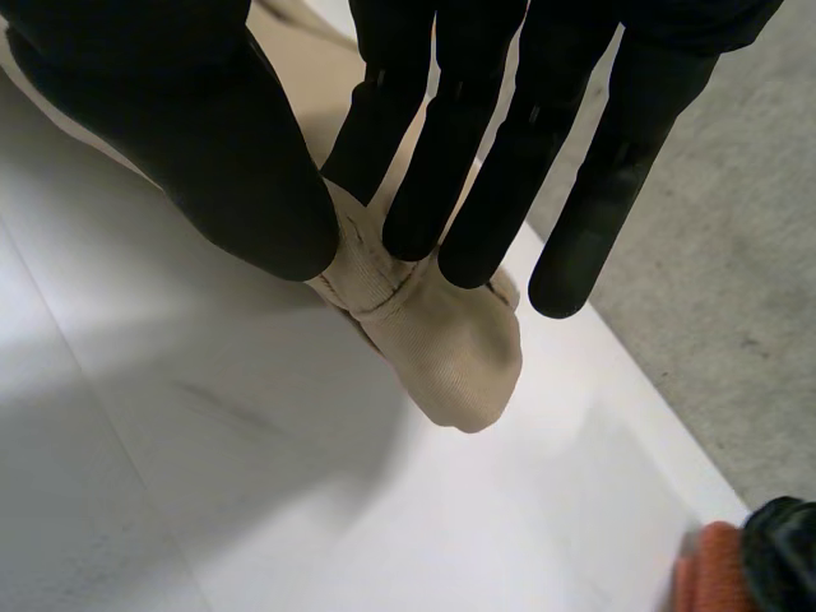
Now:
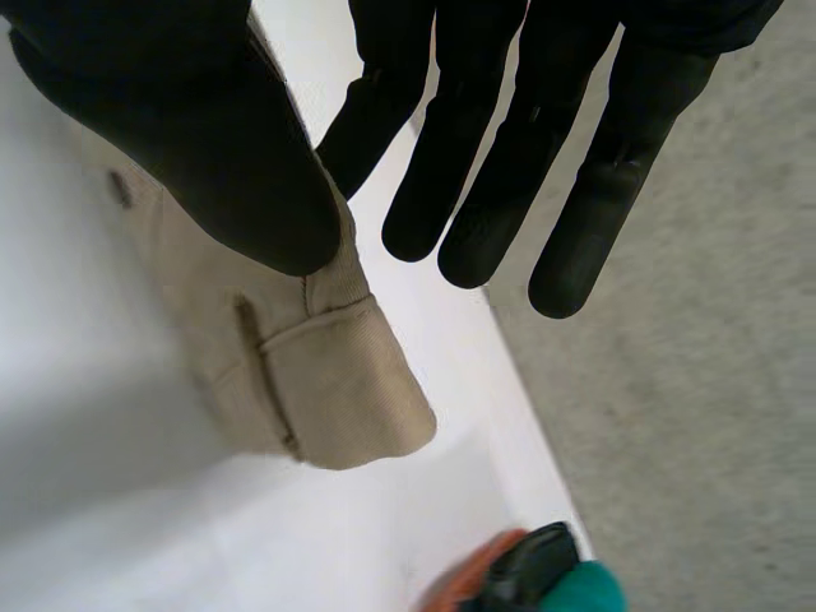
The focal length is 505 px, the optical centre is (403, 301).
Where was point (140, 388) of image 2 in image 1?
[37, 386]
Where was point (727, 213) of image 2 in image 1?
out of view
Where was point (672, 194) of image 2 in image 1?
[770, 33]
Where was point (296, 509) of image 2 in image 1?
[412, 574]
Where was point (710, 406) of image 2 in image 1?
out of view
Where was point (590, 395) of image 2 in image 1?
[715, 328]
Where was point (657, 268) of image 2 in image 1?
[770, 136]
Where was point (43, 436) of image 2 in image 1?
out of view
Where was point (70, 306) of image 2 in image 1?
out of view
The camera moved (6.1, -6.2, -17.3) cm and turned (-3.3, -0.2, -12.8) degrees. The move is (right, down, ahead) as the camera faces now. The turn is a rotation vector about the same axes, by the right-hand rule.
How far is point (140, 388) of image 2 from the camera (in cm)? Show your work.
In image 1: (37, 386)
Lens distortion: small
With the camera's turn undone = (37, 386) rotated by (3.3, 0.2, 12.8) degrees = (34, 274)
Disparity in y = 274 − 388 = -114 px
Pixels from centre = 274 − 301 = -27 px
Depth = (focal length × move down − pixels from centre × move ahead) ÷ disparity = (505 × (-6.2) − (-27) × (-17.3)) ÷ (-114) = (-3131 − 467.1) ÷ (-114) = -3598.1 ÷ (-114) = 31.6 cm
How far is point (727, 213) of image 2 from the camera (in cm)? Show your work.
In image 1: out of view, so can't triangulate
Depth by eye ≈ 60.4 cm
